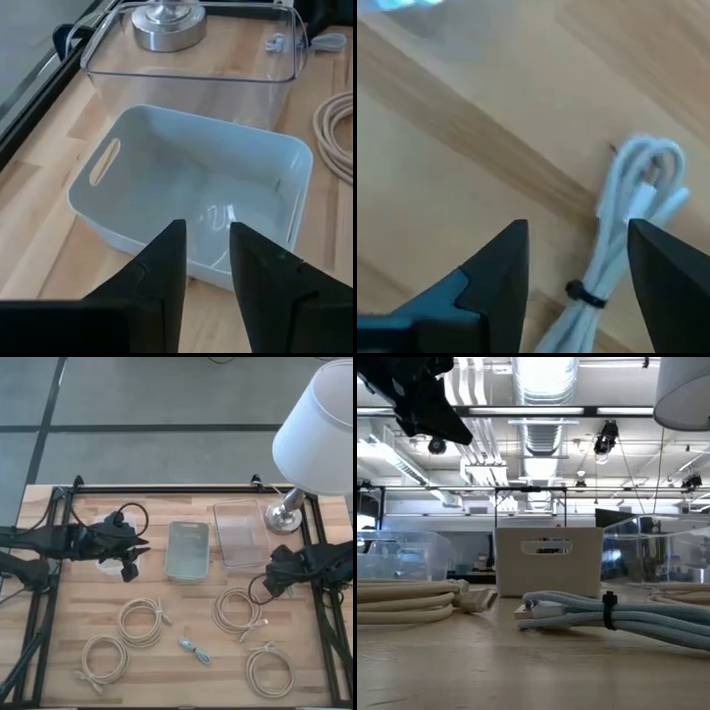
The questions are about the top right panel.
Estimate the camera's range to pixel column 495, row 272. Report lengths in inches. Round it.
3 inches.
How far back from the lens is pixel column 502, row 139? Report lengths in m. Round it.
I'd estimate 0.14 meters.
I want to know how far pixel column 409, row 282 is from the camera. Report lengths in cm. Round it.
Estimated at 15 centimeters.
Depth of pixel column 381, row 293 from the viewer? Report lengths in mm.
Roughly 146 millimeters from the viewpoint.
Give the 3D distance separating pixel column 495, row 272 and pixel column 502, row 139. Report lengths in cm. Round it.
About 8 centimeters, straight-line.
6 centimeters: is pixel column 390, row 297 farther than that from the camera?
yes
